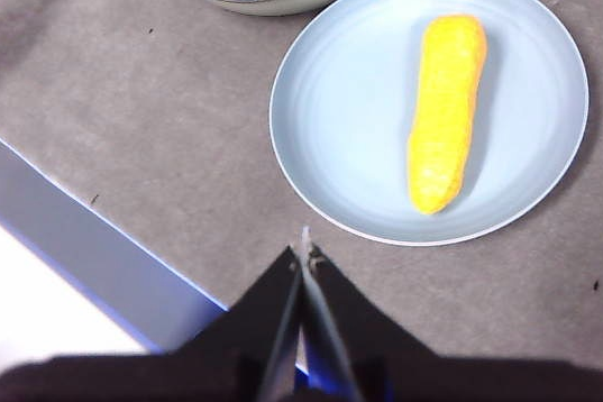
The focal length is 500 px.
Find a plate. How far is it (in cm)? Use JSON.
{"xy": [329, 115], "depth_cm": 35.9}
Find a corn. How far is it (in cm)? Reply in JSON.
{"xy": [445, 112], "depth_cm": 30.4}
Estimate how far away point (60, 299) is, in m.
0.381
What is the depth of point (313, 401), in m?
0.062
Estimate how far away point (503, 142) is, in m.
0.317
